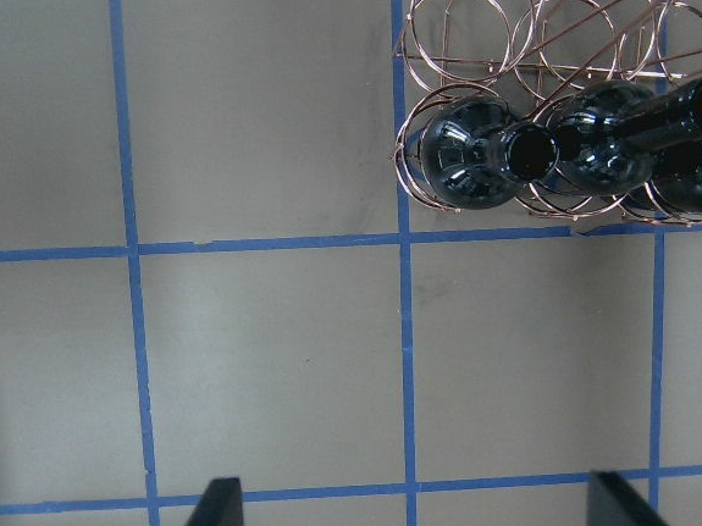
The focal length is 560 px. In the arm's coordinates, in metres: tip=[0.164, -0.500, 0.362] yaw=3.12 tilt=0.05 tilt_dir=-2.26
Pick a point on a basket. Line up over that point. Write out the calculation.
Basket: pixel (464, 36)
Going straight down, the gripper lands at: (371, 320)
Offset right in the image ≈ 0.086 m
Offset up in the image ≈ 0.252 m
Image right, in the arm's axes = (cos(yaw), sin(yaw)) = (cos(3.12), sin(3.12)) = (-1.000, 0.022)
Image up, in the arm's axes = (-sin(yaw), cos(yaw)) = (-0.022, -1.000)
Move = offset right × image right + offset up × image up = 0.086 × (-1.000, 0.022) + 0.252 × (-0.022, -1.000) = (-0.092, -0.250) m
New position = tip + move = (0.164, -0.500) + (-0.092, -0.250) = (0.072, -0.750) m
Distance to move = √((-0.092)² + (-0.250)²) = 0.266 m
Lined up before moving (within 0.02 m)? 0.266 ≥ 0.02, so no
